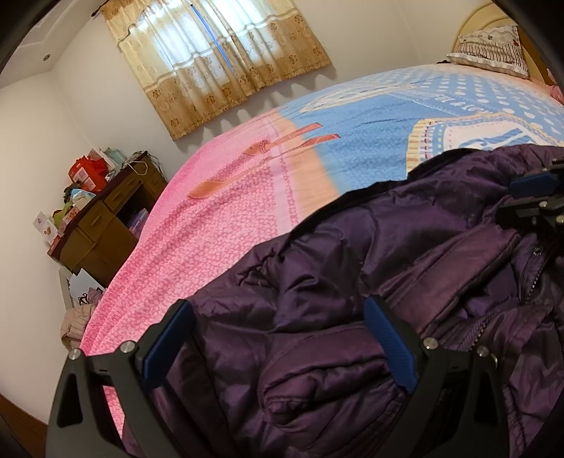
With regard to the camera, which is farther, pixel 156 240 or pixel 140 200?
pixel 140 200

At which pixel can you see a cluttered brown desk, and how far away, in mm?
(106, 225), 1019 mm

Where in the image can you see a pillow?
(490, 49)

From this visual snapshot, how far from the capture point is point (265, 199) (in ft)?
0.813

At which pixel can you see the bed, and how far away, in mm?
(246, 211), 249 mm

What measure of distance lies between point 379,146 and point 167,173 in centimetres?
197.7

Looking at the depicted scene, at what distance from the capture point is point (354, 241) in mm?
142

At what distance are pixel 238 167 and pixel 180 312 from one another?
1.076ft

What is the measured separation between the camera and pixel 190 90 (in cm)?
129.3

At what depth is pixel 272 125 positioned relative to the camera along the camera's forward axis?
54.7 centimetres

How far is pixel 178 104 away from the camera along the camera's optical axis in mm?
1351

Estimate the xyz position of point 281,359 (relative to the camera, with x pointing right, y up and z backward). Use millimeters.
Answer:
(3, -63, -101)

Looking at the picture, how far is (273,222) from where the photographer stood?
214 mm

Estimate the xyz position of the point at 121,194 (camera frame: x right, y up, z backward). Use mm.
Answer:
(-1095, 326, -1230)

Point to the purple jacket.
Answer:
(352, 299)

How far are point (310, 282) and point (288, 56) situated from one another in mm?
1753

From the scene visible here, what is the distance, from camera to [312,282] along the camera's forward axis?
0.125m

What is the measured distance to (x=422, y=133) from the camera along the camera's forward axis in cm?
21.0

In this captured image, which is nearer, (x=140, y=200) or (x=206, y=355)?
(x=206, y=355)

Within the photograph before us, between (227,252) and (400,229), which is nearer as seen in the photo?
(400,229)

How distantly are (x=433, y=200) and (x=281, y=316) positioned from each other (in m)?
0.143
